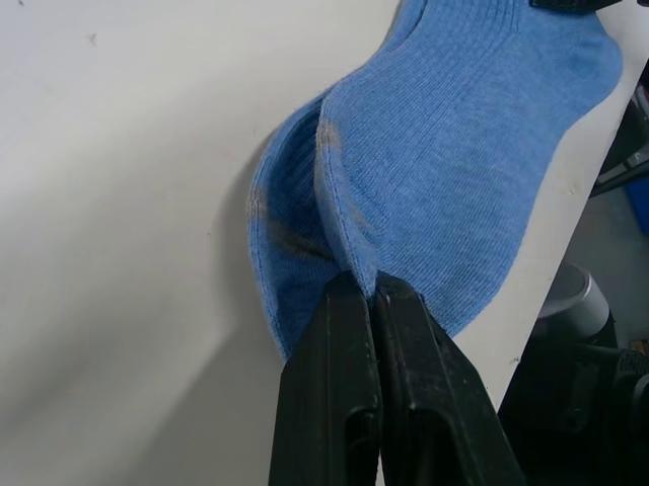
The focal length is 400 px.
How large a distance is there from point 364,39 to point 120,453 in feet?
0.51

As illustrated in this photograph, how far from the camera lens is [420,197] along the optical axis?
0.409 ft

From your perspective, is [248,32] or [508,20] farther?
[508,20]

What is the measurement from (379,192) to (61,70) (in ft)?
0.30

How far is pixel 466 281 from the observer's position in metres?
0.12

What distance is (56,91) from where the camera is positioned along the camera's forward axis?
3.99 inches

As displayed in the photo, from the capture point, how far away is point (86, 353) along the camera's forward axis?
3.40 inches

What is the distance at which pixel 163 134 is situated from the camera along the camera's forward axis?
110mm

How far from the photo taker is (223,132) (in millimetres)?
117

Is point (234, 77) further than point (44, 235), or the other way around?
point (234, 77)

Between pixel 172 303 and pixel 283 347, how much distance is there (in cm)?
2.9

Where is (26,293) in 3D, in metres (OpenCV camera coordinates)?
(-0.064, 0.011, 0.086)

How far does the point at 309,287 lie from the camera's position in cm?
10.2

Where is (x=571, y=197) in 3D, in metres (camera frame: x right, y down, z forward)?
(0.119, -0.021, 0.191)

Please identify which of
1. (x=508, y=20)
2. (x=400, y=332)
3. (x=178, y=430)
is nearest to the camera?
(x=400, y=332)

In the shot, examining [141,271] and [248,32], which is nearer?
[141,271]

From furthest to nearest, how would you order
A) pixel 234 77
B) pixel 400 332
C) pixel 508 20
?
pixel 508 20 > pixel 234 77 > pixel 400 332

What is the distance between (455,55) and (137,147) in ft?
0.40

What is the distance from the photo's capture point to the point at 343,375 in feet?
0.20

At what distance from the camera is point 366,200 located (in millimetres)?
113

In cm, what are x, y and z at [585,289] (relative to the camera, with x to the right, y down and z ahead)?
(23.0, 4.1, 34.9)

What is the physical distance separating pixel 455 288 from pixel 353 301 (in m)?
0.05

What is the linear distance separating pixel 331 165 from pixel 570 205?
145mm
